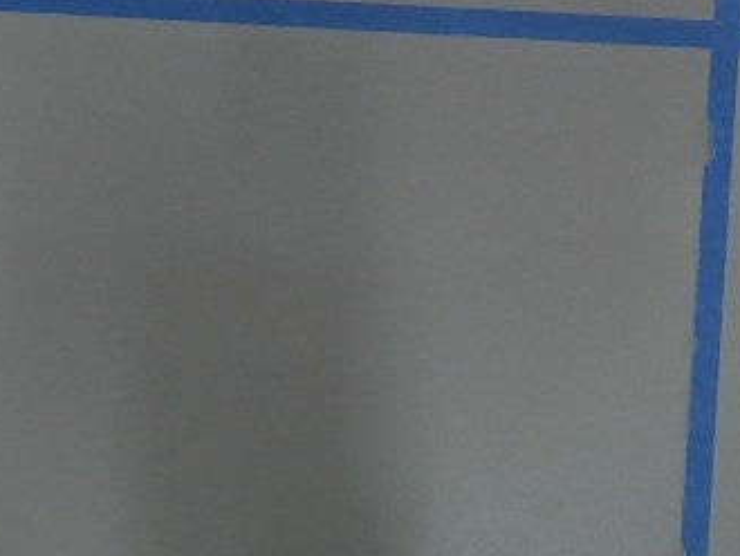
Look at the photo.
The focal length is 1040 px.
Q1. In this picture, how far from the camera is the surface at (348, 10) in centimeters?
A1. 37.2cm from the camera.

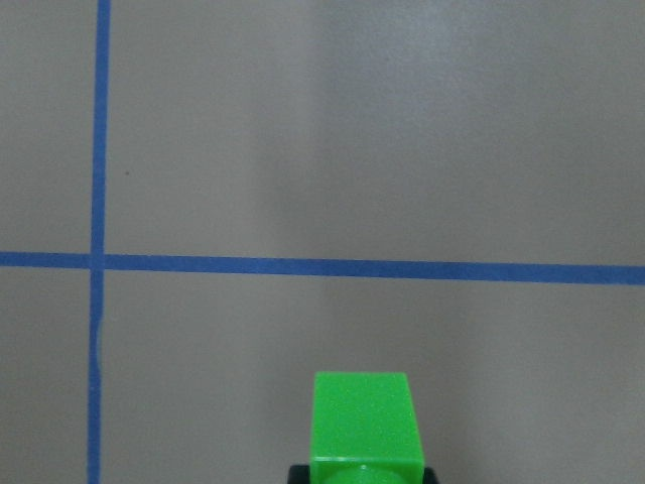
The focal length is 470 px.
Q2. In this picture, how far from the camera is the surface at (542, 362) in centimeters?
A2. 25.8cm from the camera.

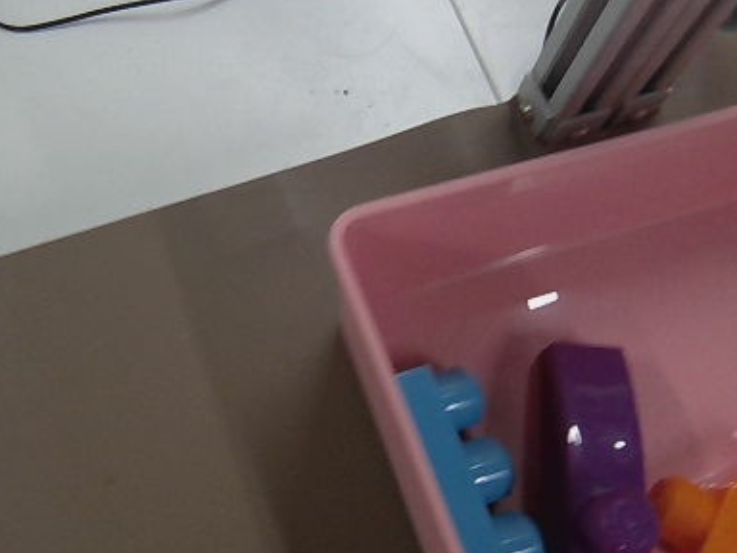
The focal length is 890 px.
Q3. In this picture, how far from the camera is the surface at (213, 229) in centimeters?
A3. 41.7cm from the camera.

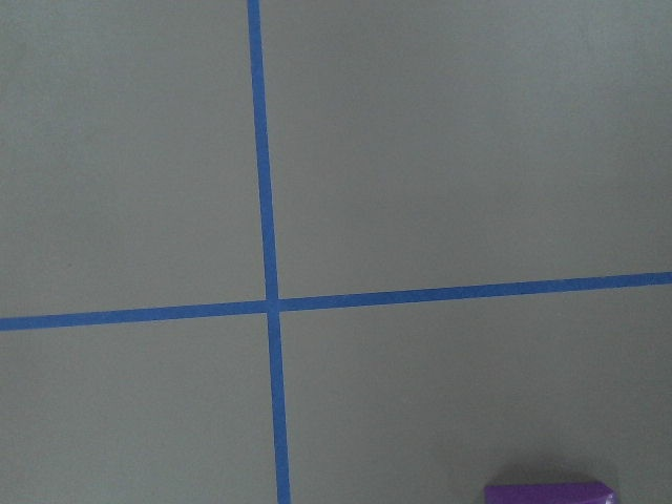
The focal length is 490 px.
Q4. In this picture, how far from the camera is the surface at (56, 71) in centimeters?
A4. 39.4cm from the camera.

